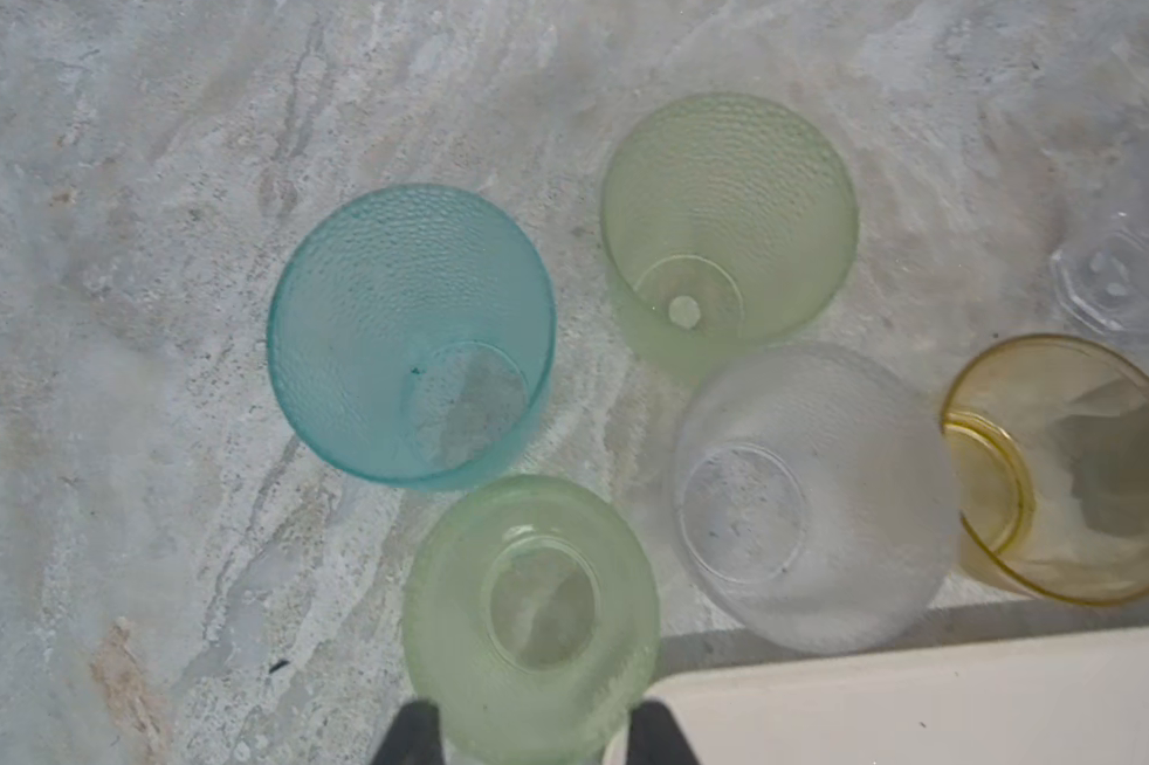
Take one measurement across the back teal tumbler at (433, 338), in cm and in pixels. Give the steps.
Physical span ≈ 7.9 cm
Edge pixels: (269, 311), (552, 358)
Apparent span = sqrt((552 - 269)^2 + (358 - 311)^2) = 287 px
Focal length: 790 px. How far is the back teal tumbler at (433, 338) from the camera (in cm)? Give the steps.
Depth = focal length * physical span / apparent span = 790 * 7.9 / 287 = 21.7 cm
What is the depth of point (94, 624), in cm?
30.6
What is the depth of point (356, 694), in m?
0.294
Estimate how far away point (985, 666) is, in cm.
28.3
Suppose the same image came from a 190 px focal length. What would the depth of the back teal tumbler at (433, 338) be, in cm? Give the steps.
Depth = focal length * physical span / apparent span = 190 * 7.9 / 287 = 5.2 cm
